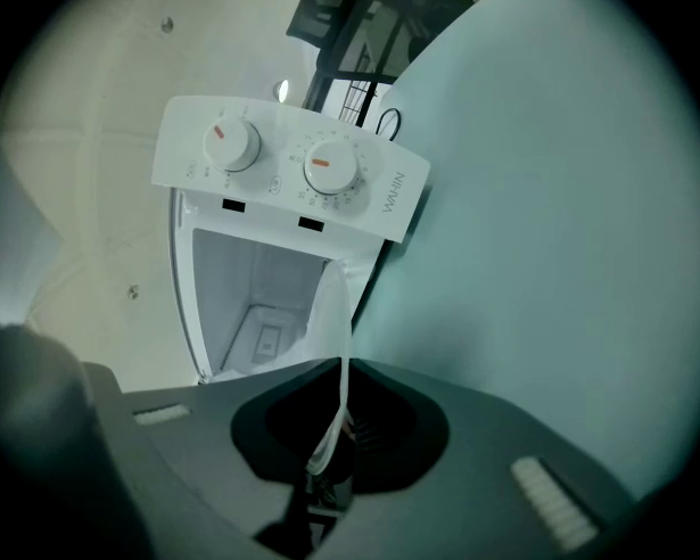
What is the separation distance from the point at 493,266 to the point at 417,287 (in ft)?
0.244

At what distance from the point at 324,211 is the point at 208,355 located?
27.8 cm

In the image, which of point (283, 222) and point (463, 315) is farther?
point (283, 222)

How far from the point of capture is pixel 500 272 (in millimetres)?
84

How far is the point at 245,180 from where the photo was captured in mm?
110

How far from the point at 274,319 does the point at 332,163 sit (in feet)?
1.427

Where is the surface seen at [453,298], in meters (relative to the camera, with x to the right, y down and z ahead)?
(0.075, 0.014, 0.115)

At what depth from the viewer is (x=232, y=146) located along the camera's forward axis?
88 millimetres

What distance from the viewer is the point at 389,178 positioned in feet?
0.453

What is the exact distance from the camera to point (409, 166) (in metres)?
0.137

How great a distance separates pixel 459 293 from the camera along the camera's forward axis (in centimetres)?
11.2

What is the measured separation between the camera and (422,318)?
0.141 metres

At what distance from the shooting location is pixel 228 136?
84mm

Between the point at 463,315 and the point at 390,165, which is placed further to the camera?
the point at 390,165

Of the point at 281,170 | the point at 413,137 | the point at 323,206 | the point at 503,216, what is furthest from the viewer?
the point at 413,137

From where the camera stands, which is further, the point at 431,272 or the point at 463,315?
the point at 431,272

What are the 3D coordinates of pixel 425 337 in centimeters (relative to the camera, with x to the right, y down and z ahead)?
(6.2, 4.7, 13.3)

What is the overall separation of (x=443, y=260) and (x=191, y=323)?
0.298 m

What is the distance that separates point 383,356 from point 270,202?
18.5cm

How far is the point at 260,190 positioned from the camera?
116 millimetres

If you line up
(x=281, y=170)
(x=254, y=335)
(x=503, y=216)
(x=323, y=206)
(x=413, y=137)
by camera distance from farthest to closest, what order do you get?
1. (x=254, y=335)
2. (x=413, y=137)
3. (x=323, y=206)
4. (x=281, y=170)
5. (x=503, y=216)

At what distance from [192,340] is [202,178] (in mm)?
216

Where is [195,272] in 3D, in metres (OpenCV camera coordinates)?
(-0.173, -0.007, 0.155)
